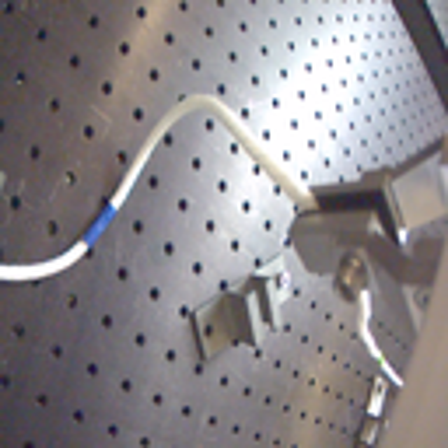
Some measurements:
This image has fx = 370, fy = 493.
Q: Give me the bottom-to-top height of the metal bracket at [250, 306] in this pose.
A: It stands 1.1 inches high.
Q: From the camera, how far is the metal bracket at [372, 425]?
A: The camera is 15.1 inches from the metal bracket at [372, 425].
